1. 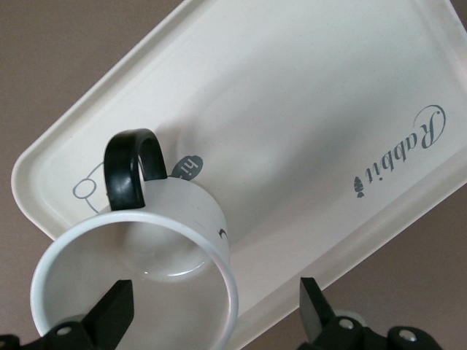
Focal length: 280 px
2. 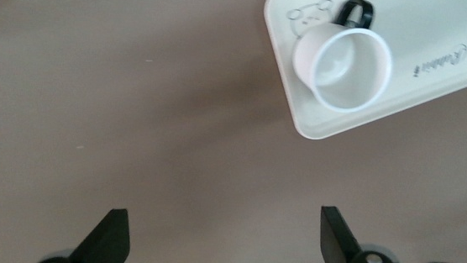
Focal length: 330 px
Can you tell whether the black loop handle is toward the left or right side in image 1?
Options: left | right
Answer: left
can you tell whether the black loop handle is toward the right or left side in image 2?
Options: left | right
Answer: right
